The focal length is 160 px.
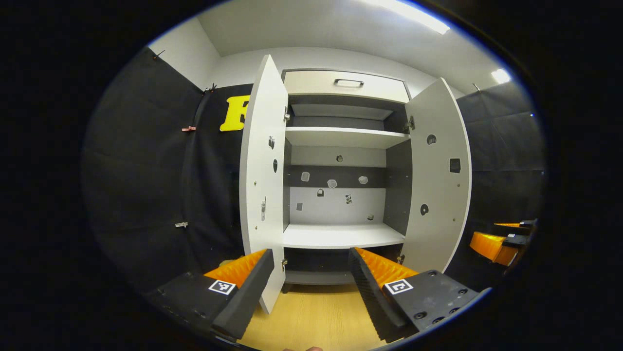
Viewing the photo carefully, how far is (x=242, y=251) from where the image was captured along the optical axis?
87.6cm

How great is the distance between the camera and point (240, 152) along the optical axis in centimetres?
88.2

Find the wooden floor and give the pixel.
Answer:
(316, 317)

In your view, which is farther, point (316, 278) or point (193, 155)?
point (193, 155)

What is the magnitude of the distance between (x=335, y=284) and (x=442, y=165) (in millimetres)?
635

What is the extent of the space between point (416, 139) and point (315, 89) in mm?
424

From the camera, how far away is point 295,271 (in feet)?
1.981

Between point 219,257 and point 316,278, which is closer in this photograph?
point 316,278

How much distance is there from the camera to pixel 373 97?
0.498 m

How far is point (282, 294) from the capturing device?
1.684 ft

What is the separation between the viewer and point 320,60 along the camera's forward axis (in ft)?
3.285

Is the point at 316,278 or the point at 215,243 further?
the point at 215,243

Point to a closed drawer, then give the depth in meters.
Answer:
[346,84], 0.505 meters

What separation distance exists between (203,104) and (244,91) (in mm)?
340

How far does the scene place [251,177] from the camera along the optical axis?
28.3cm

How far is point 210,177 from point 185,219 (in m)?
0.377

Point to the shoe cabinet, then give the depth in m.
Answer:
(340, 146), 0.774 m

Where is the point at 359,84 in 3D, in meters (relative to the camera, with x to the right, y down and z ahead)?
(0.198, -0.426, 0.503)

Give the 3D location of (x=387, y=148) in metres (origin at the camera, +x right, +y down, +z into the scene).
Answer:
(0.405, -0.169, 0.734)

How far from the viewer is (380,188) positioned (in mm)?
774
